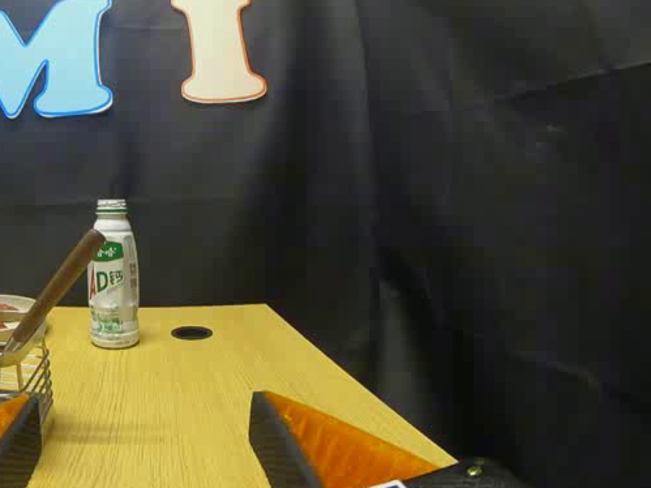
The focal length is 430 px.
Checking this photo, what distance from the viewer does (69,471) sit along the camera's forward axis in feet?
0.698

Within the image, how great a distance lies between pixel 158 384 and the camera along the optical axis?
0.383m

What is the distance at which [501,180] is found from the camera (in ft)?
1.982

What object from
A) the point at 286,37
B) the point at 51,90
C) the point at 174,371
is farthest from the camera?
the point at 286,37

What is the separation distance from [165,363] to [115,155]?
0.437 meters

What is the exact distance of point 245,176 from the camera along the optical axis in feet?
2.477

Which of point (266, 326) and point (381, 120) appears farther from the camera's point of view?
point (381, 120)

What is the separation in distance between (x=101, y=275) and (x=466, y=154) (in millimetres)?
574

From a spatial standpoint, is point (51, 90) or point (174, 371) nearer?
point (174, 371)

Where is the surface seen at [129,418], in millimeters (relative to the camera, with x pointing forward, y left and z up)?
(306, 151, -173)

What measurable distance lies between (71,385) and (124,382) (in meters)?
0.055

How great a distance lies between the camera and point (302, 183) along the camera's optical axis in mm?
804

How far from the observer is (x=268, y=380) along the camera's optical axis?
42.7 centimetres

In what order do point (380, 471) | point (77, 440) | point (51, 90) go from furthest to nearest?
point (51, 90)
point (77, 440)
point (380, 471)

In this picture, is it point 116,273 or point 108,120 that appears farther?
point 108,120

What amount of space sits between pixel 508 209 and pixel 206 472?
54.2cm

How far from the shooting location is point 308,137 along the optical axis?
812mm

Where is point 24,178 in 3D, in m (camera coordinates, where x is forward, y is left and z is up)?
(0.588, 0.503, 0.133)

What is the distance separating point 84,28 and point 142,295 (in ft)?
1.989

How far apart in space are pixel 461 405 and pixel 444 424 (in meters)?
0.057

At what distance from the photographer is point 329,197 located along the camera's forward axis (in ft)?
2.710

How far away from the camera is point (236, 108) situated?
75.1 centimetres

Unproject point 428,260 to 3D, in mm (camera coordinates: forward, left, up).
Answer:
(745, -186, -32)
